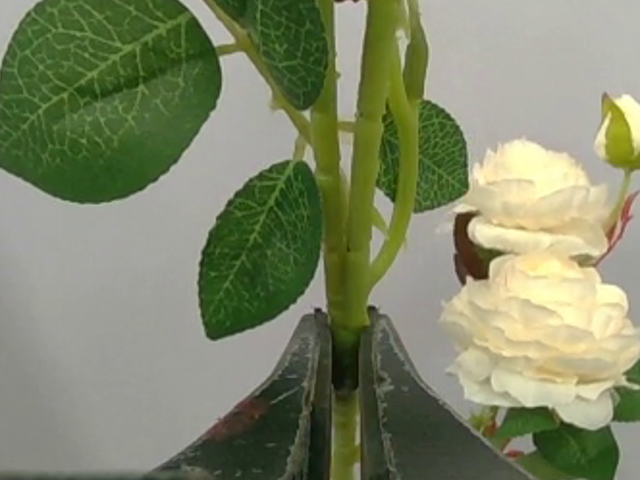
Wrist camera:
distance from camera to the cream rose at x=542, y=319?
26.2 cm
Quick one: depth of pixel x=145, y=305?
62.3 cm
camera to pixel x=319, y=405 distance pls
10.1 cm
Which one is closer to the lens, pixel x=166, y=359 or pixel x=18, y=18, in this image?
pixel x=18, y=18
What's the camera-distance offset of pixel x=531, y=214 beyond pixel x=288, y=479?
22.0 cm
